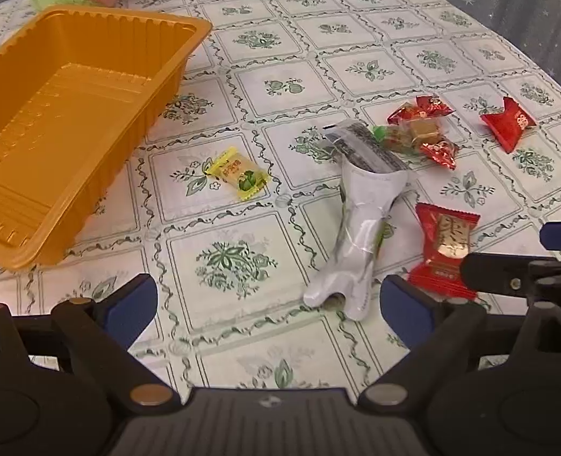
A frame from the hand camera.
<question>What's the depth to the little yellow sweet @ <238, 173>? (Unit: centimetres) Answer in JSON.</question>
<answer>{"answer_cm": 30}</answer>
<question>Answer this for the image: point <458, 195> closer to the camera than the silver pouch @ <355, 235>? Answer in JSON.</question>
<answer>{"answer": false}</answer>
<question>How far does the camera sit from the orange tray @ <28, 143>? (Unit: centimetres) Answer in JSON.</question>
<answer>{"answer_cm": 32}</answer>
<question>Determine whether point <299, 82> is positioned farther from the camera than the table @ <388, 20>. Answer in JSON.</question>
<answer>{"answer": false}</answer>
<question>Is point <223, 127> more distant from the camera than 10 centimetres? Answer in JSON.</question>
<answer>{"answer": true}</answer>
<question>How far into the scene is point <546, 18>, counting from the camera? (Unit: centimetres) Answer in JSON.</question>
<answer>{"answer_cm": 91}</answer>
